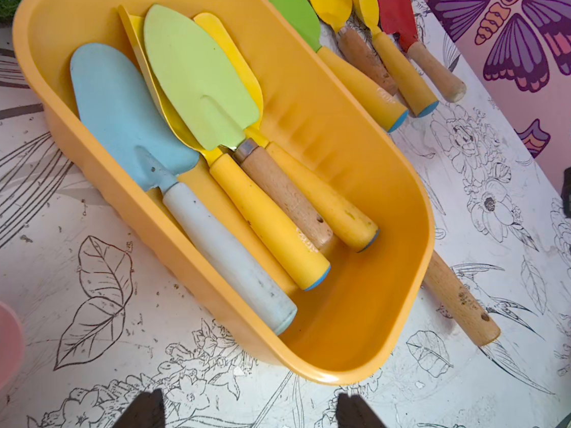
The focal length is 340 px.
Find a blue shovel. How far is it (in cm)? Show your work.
Location: (121, 118)
Edge pixels: (77, 49), (280, 333)
Size in pixels = √((280 - 77)² + (333 - 49)²) = 349 px
Real size ≈ 18.9 cm
Depth = focal length × real size / size in pixels = 340 × 18.9 / 349 = 18.4 cm
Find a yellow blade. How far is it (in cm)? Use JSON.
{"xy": [331, 0], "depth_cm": 37.1}
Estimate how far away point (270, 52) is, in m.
0.24
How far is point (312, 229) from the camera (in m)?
0.22
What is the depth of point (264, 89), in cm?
26.0
